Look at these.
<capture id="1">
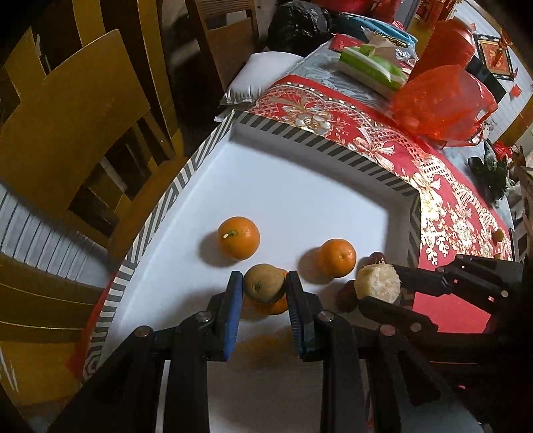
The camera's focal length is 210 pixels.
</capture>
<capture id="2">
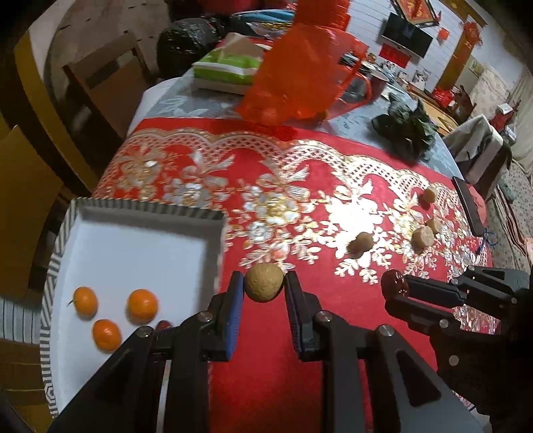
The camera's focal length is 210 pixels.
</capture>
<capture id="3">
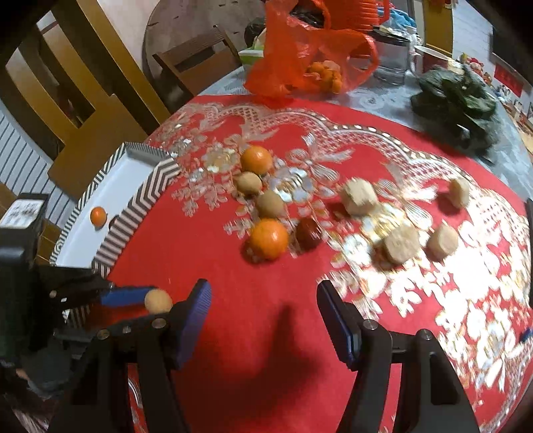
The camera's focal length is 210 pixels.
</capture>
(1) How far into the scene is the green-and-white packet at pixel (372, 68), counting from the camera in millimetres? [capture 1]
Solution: 292
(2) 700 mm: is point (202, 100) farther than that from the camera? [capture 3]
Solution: no
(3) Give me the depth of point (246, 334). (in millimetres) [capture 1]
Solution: 143
